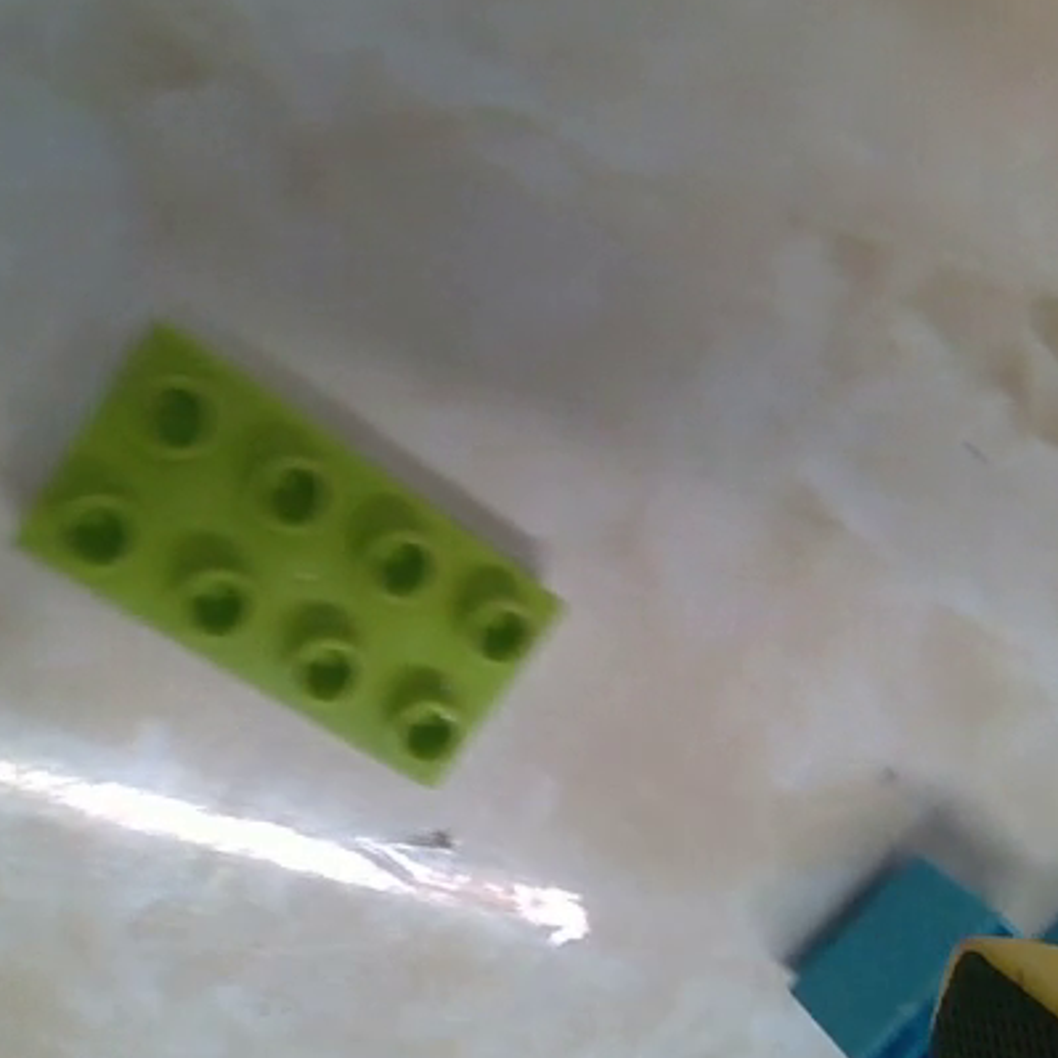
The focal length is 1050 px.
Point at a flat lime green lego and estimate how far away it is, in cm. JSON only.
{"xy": [293, 547], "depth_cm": 12.7}
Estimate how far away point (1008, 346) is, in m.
0.154
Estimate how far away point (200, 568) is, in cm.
12.4
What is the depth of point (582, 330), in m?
0.139
